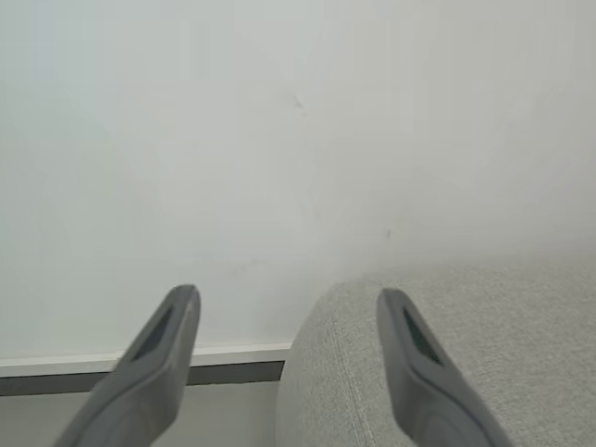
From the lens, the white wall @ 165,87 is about 0.523 meters away.
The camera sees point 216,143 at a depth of 0.555 meters.
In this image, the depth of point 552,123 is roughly 0.589 meters.
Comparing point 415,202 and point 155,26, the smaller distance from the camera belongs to point 155,26.
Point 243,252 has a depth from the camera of 0.618 meters.
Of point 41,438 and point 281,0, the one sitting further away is point 41,438.
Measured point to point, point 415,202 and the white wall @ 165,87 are 0.343 meters apart.
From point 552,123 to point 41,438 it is 0.811 meters.
